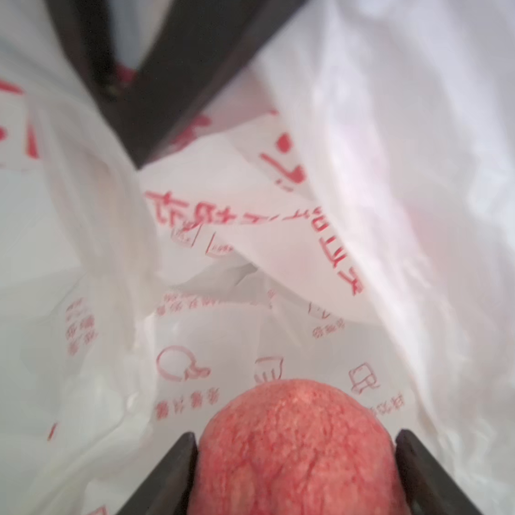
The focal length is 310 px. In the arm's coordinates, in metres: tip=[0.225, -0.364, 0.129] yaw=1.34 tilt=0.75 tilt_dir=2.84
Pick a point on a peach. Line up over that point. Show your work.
Peach: pixel (295, 469)
Going straight down, the gripper lands at: (286, 444)
Offset right in the picture ~ 0.000 m
Offset up in the picture ~ 0.000 m
Picture right, in the arm's axes = (cos(yaw), sin(yaw)) = (cos(1.34), sin(1.34)) = (0.229, 0.973)
Picture up, in the arm's axes = (-sin(yaw), cos(yaw)) = (-0.973, 0.229)
Move = offset right * picture right + offset up * picture up = 0.000 * (0.229, 0.973) + 0.000 * (-0.973, 0.229) = (0.000, 0.000) m
New position = tip + move = (0.225, -0.364) + (0.000, 0.000) = (0.225, -0.364) m
Length of the move = sqrt(0.000**2 + 0.000**2) = 0.000 m
Lined up to begin with (within 0.02 m)? 0.000 < 0.02, so yes
